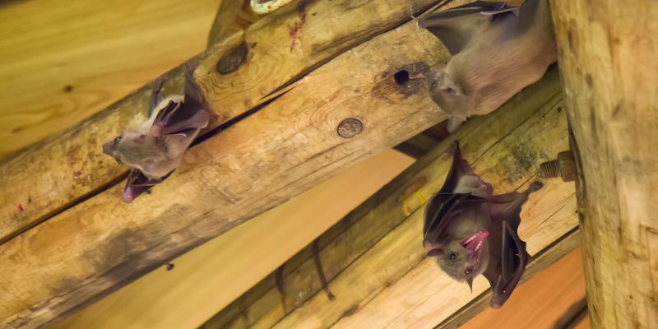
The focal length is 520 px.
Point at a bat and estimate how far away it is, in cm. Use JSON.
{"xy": [477, 230], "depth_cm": 46.9}
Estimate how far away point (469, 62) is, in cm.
43.4
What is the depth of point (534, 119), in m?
0.455
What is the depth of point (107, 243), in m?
0.566
